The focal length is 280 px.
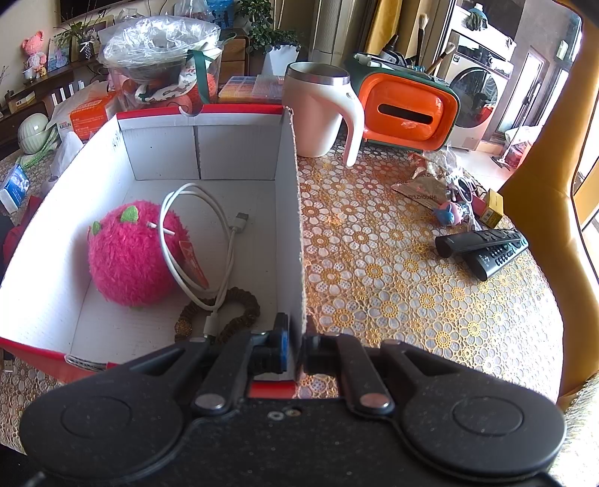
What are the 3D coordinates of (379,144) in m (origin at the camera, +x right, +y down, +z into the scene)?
(0.154, -0.205, 0.466)

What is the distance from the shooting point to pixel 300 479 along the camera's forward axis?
0.119 feet

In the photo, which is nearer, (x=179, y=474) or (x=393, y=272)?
(x=179, y=474)

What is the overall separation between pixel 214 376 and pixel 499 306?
1.161 ft

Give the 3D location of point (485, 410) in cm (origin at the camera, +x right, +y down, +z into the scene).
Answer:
(4.4, 3.6, 4.6)

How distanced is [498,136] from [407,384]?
2.589 m

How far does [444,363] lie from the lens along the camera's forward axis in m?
0.069

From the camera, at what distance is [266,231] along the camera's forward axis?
30.0 cm

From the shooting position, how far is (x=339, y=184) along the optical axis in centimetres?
37.6

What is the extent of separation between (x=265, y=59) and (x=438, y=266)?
1.560 m

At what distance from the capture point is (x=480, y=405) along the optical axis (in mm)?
48

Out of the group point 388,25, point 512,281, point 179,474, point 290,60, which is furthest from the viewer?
point 290,60

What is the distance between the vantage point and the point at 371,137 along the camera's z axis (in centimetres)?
42.1

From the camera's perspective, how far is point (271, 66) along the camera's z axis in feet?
4.414

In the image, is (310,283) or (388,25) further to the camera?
(388,25)

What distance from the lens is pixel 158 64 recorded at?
321 millimetres

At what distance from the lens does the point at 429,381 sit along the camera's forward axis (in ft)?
0.199

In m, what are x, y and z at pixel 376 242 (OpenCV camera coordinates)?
(0.095, -0.016, 0.318)

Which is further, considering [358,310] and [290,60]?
[290,60]

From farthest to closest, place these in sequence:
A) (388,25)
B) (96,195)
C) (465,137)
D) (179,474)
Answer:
(465,137) > (388,25) > (96,195) > (179,474)

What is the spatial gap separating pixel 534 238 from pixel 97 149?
947 mm

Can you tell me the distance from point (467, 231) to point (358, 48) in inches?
57.37

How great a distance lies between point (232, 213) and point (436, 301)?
0.824 feet
